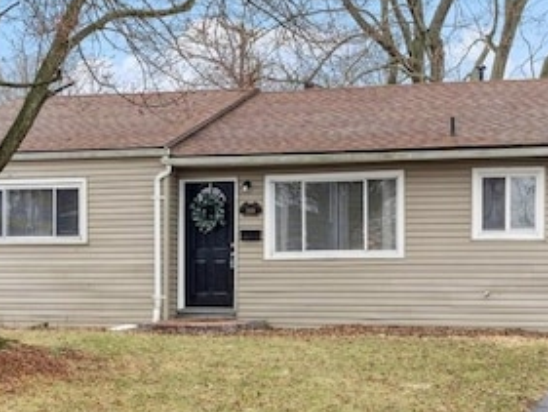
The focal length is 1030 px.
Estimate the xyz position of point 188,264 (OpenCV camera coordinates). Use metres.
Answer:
(-1.55, 1.06, 18.70)

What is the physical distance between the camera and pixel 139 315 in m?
18.3

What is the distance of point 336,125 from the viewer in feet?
61.4

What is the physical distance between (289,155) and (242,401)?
7.62m

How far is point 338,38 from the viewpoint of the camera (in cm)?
1529

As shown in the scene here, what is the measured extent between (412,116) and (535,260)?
12.3 feet

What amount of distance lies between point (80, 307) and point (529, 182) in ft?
27.0

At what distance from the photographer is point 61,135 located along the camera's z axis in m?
19.8

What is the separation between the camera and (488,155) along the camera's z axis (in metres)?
16.5

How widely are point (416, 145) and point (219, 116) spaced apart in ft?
15.4

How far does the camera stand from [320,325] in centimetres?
1764

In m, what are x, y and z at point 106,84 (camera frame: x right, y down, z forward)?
(-1.85, -1.33, 11.55)

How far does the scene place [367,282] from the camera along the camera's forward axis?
57.6 feet

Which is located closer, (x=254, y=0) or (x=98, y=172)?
(x=254, y=0)

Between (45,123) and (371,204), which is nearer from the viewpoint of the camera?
(371,204)

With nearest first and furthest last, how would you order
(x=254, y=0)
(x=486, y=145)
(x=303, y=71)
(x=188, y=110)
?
(x=254, y=0)
(x=486, y=145)
(x=188, y=110)
(x=303, y=71)

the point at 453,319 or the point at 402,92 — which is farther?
the point at 402,92

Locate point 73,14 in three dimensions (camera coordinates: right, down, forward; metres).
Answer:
(-2.05, -1.94, 10.72)

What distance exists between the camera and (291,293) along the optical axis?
1790 centimetres

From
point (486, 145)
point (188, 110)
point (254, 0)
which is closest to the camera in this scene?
point (254, 0)

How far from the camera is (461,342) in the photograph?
48.2 feet

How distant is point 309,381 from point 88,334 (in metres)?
5.91

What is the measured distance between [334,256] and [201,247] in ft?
8.31
